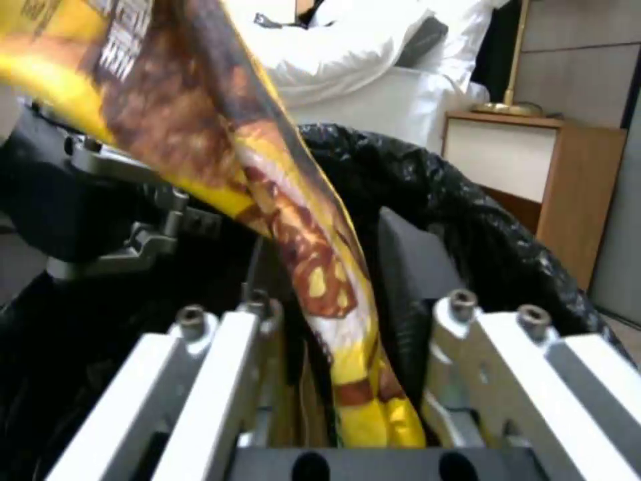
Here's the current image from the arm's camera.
the spot at pixel (x=450, y=29)–the spot at pixel (x=475, y=102) distance (mm)	212
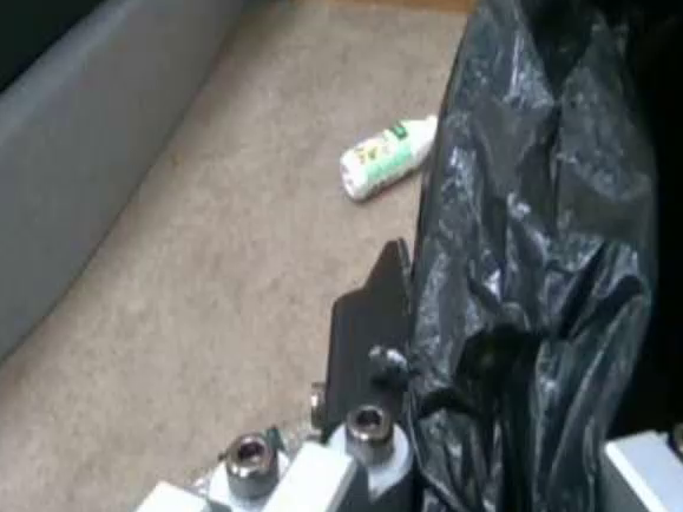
the spot at pixel (x=329, y=197)–the spot at pixel (x=137, y=444) distance (mm)	324
